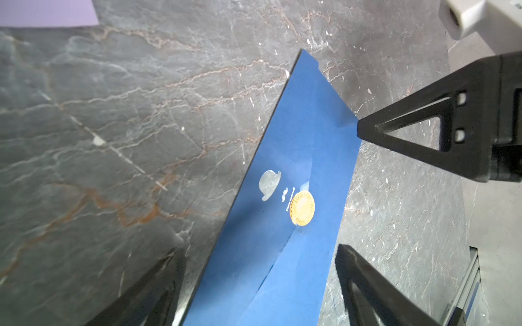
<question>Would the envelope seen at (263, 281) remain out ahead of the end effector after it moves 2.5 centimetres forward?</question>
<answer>No.</answer>
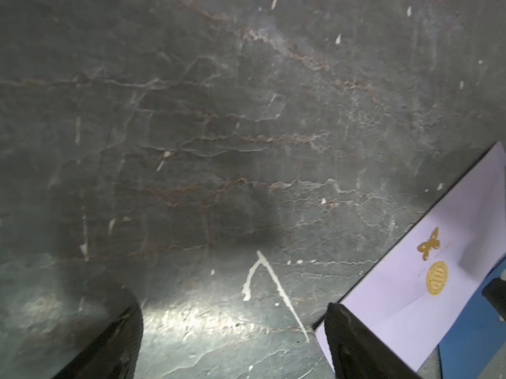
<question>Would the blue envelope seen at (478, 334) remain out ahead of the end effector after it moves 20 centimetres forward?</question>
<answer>No.</answer>
